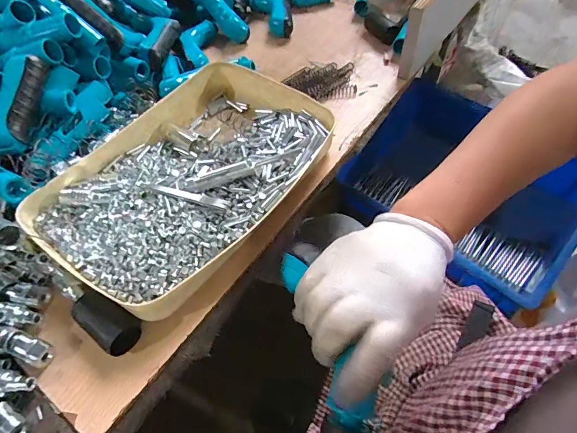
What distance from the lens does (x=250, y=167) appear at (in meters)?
0.42

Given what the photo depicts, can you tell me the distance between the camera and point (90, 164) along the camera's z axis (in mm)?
452

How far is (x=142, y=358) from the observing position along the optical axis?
350 millimetres

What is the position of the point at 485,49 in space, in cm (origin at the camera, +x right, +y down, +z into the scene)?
(36.1, -30.4, 67.7)

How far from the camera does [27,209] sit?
421 millimetres

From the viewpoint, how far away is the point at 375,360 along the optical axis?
22.3cm

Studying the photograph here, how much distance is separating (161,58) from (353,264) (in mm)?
490

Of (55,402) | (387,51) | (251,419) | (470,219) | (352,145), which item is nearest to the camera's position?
(470,219)

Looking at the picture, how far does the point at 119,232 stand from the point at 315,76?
36.5cm

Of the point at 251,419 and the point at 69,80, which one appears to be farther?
the point at 251,419

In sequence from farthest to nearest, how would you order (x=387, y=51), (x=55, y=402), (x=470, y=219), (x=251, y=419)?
(x=251, y=419)
(x=387, y=51)
(x=55, y=402)
(x=470, y=219)

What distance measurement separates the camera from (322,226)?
24.23 inches

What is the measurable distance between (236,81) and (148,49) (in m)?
0.15

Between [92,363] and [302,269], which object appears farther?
[92,363]

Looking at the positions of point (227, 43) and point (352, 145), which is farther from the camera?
point (227, 43)

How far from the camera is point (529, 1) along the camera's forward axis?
32.87 inches

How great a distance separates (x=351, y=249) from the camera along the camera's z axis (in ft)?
0.84

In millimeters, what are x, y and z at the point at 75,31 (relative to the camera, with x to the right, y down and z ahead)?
(-274, -237, 487)

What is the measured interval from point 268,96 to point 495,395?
437 millimetres

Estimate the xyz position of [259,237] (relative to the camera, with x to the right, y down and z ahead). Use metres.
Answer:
(-0.033, 0.024, 0.431)

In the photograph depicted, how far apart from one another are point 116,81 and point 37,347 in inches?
15.11

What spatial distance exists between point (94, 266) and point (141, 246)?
0.04m

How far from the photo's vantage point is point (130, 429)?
0.33m
